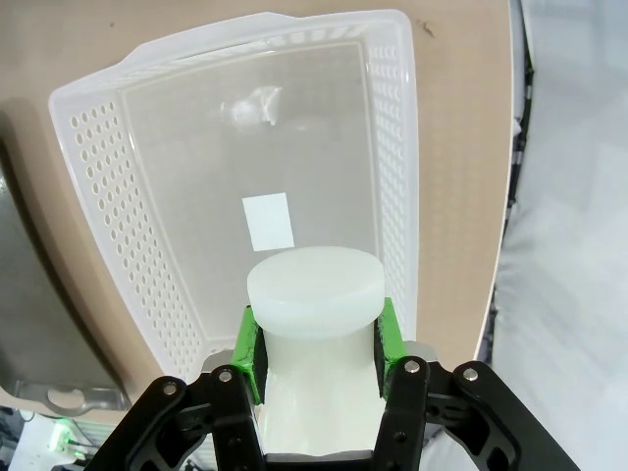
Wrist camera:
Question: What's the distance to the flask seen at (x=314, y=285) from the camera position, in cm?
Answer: The flask seen at (x=314, y=285) sits about 13 cm away.

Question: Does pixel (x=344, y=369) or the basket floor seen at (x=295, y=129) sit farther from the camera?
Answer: The basket floor seen at (x=295, y=129) is more distant.

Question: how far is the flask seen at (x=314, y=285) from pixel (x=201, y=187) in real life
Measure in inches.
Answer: My estimate is 7 in.

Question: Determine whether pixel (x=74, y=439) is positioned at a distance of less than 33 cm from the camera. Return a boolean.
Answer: False

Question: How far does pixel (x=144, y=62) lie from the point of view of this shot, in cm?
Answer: Roughly 16 cm.

